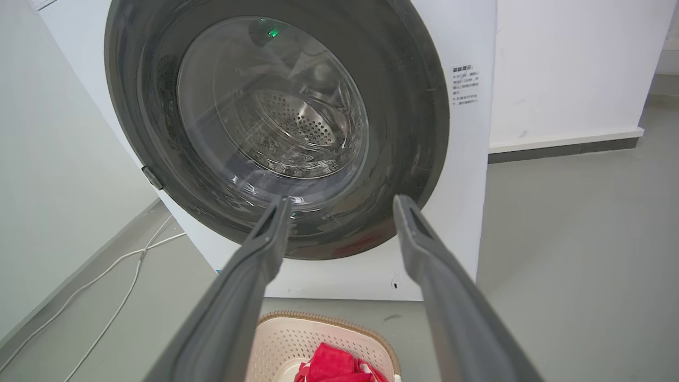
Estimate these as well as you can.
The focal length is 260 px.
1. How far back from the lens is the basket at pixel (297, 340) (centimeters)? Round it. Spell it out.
fifty-six centimetres
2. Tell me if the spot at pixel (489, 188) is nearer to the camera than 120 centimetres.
yes
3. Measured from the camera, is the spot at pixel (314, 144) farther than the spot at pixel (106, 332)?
no
